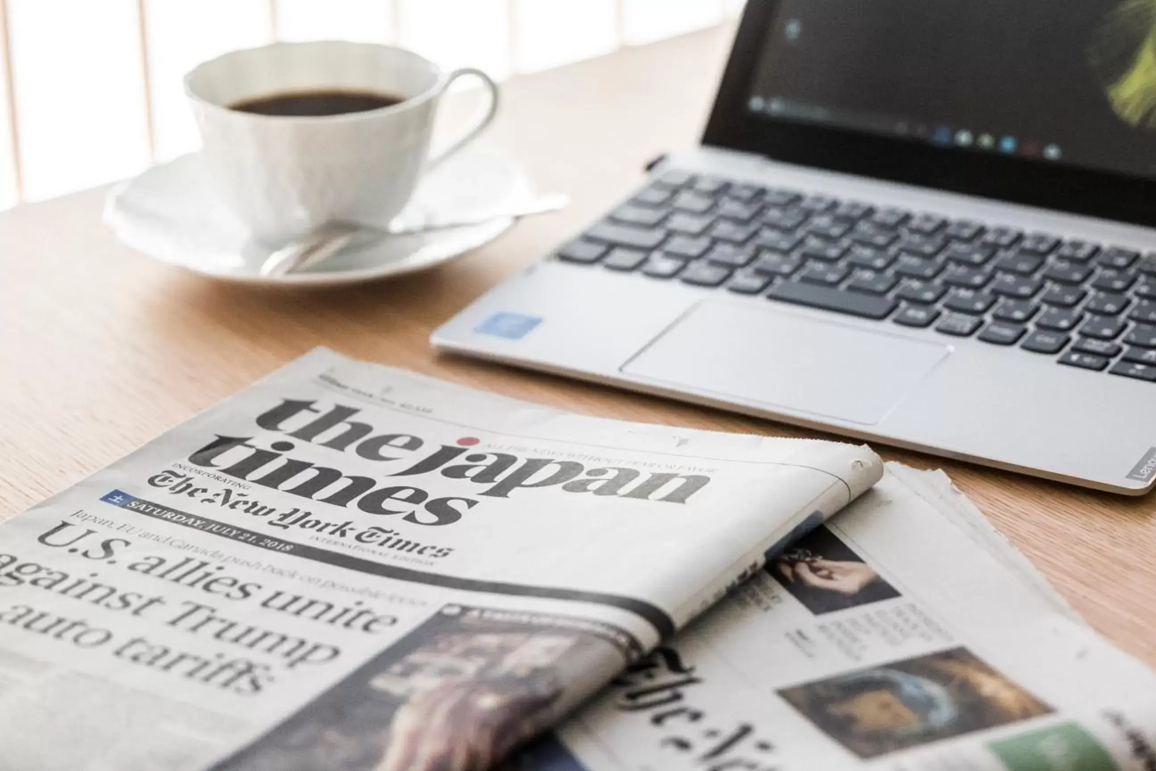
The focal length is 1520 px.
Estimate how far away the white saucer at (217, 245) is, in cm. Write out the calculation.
Opposite edges: (106, 204), (535, 194)
Real size ≈ 23.1 cm
Size in pixels = √((535 − 106)² + (204 − 194)²) = 429 px
Depth = focal length × real size ÷ size in pixels = 1520 × 23.1 ÷ 429 = 81.8 cm
